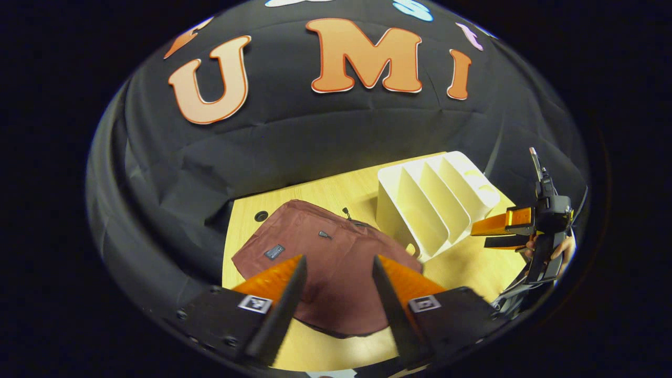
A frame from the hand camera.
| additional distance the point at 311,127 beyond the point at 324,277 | 14.4 centimetres. |
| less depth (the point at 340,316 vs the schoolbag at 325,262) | The point at 340,316. |
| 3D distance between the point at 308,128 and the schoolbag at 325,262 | 43.6 centimetres. |
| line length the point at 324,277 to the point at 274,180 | 45.0 centimetres. |
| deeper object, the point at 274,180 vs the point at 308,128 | The point at 274,180. |
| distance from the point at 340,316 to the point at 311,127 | 57.9 centimetres. |
